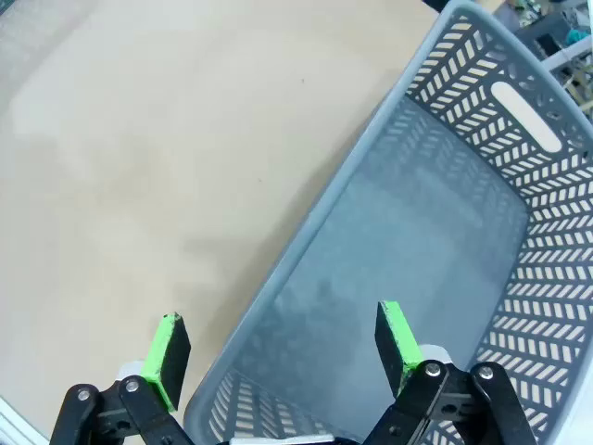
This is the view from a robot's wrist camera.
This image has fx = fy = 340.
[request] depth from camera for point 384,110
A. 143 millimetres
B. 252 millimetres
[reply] A
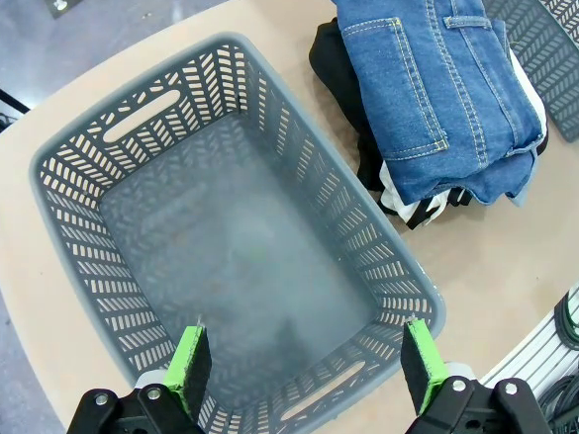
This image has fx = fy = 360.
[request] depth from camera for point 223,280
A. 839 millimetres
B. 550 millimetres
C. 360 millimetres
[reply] C
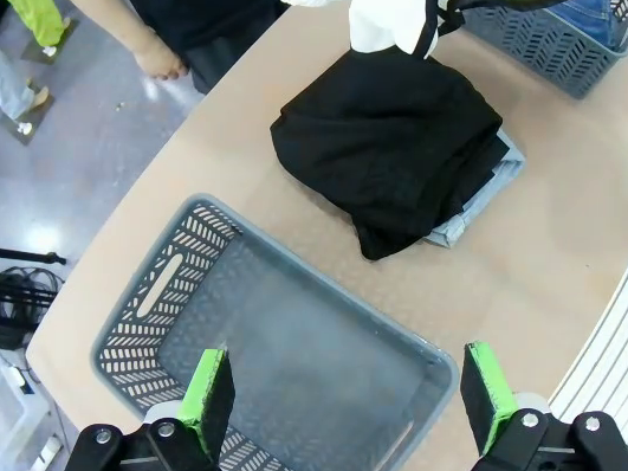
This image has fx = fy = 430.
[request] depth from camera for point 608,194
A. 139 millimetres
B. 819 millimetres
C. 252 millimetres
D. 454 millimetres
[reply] D
